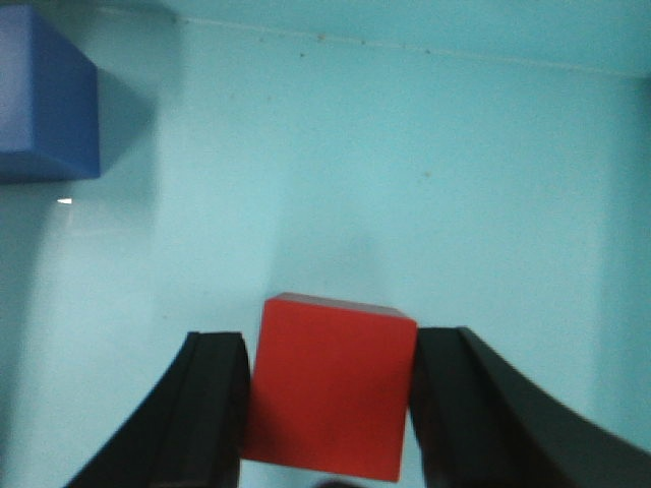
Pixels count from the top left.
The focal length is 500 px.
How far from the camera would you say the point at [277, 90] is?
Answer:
16.0 centimetres
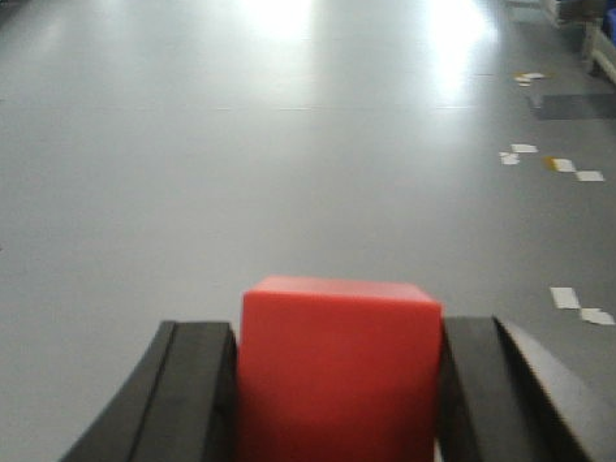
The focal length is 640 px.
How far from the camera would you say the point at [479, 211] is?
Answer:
174.5 centimetres
